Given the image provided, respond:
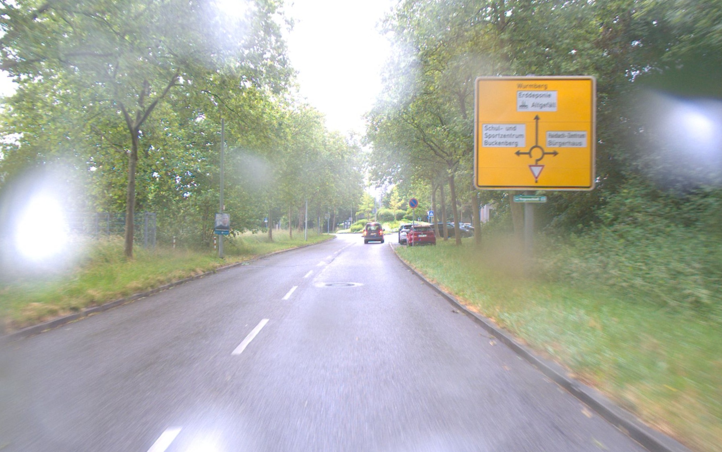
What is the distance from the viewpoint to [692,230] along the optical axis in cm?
1598

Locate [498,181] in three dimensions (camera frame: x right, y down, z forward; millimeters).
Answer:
(3207, -998, 15134)

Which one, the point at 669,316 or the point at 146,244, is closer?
the point at 669,316

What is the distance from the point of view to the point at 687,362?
617 cm

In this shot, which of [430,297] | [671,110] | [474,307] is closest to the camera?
[474,307]

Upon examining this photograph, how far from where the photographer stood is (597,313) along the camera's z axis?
29.6 ft

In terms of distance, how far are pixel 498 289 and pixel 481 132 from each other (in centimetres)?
402

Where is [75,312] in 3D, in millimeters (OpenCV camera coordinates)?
(-4999, 1445, 11394)

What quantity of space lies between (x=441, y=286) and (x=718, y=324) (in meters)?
7.07

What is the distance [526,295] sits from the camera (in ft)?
37.0

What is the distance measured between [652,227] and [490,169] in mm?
4413

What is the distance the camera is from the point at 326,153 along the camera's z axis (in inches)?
2063

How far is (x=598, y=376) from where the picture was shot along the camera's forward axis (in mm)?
6119

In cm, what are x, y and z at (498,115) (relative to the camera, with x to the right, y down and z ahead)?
(322, -246, 1517)

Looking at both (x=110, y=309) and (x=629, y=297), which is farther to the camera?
(x=110, y=309)

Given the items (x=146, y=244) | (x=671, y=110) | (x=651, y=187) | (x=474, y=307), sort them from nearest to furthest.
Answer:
(x=474, y=307) < (x=651, y=187) < (x=671, y=110) < (x=146, y=244)

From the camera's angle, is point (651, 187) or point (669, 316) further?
point (651, 187)

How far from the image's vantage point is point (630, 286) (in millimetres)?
11587

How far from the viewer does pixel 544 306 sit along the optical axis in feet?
34.4

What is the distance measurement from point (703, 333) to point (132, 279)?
1239 cm

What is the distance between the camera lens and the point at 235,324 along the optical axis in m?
10.3

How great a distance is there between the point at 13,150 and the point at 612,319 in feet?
106

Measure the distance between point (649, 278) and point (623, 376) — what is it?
5.93m
